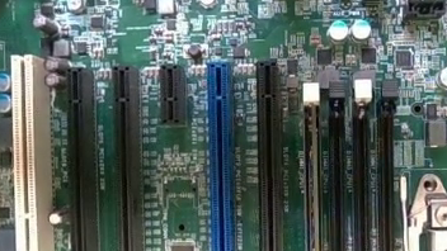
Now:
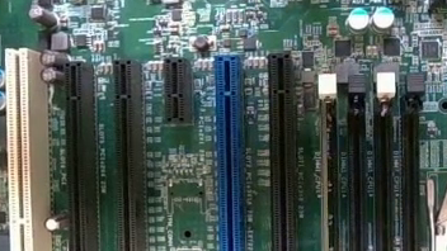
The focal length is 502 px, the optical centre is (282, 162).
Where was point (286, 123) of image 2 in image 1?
[272, 125]
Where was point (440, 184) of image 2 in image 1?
[412, 180]
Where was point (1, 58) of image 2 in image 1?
[6, 64]
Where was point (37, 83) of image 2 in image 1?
[41, 87]
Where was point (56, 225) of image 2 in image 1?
[59, 219]
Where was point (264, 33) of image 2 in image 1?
[253, 42]
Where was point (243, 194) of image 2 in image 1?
[233, 190]
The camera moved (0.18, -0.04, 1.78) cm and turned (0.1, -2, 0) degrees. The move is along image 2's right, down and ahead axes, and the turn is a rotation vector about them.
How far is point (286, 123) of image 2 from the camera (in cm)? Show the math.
Match in image 1: (272, 125)
Lens distortion: small
Corrected for the turn = (272, 125) rotated by (-0.1, 2, 0) degrees = (290, 126)
Parallax in x = 290 − 286 = 4 px, too small to triangulate
Estimated depth ≈ 18.9 cm
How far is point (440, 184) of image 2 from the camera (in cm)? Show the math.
Match in image 1: (412, 180)
Lens distortion: small
Corrected for the turn = (412, 180) rotated by (-0.1, 2, 0) degrees = (431, 181)
Parallax in x = 431 − 440 = -9 px, too small to triangulate
Estimated depth ≈ 19.2 cm
